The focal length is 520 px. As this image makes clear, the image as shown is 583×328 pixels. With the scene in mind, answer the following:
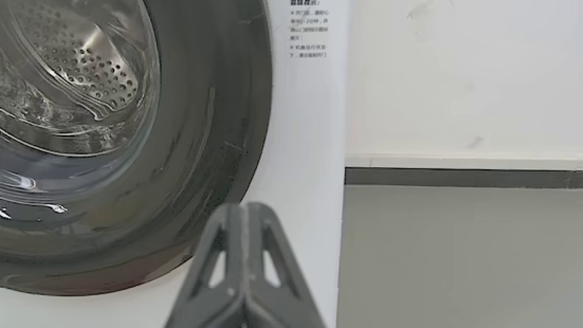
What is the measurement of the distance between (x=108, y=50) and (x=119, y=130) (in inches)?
3.25

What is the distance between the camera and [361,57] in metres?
1.02

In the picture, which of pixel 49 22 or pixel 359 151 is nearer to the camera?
pixel 49 22

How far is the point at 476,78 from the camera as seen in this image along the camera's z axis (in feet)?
3.39

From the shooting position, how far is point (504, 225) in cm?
102.8

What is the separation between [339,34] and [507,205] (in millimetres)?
803

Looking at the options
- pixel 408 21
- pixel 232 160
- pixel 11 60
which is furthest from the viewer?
pixel 408 21

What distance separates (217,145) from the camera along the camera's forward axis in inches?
16.82

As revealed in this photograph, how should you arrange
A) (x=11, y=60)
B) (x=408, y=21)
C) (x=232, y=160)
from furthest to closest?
(x=408, y=21) → (x=11, y=60) → (x=232, y=160)

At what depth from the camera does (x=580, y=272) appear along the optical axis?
35.98 inches

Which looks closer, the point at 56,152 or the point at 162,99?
the point at 162,99

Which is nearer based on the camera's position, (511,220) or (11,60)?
(11,60)

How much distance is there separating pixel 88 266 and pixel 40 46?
0.726 ft

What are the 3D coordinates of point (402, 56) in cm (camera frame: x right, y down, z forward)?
(20.1, -20.2, 101.6)

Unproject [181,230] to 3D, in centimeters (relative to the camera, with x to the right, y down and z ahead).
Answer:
(-10.2, 5.9, 46.8)

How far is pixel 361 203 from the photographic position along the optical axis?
1102 millimetres

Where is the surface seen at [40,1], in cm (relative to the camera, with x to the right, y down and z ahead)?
(-23.2, -15.1, 46.5)

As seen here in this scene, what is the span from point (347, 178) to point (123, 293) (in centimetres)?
67.5

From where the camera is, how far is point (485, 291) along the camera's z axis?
0.88 metres

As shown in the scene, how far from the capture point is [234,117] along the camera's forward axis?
1.350ft

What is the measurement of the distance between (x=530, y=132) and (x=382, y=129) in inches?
11.14

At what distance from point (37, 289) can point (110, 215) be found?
0.13 m

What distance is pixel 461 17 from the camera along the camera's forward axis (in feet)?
3.21
